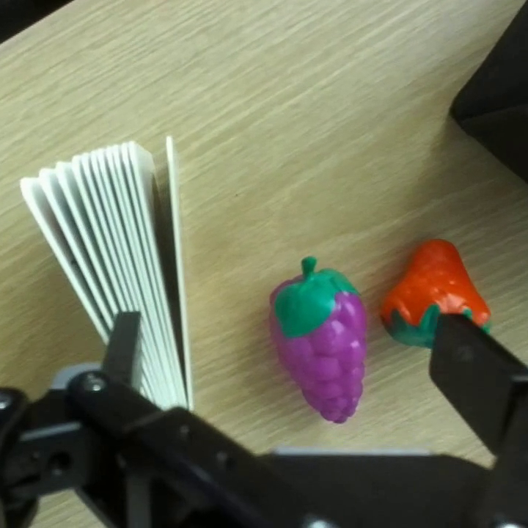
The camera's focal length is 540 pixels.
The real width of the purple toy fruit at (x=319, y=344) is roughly 1.5 in.
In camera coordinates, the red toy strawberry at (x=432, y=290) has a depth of 9.2 in.
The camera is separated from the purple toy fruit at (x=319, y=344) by 9.0 in.
